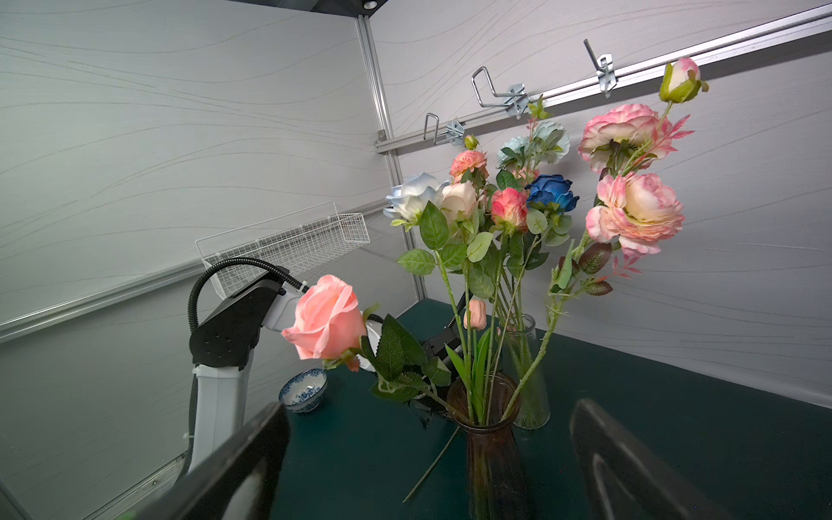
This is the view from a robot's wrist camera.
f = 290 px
Laterally, the vase @ 498,488 lies away from the gripper tips by 4 inches to the right.
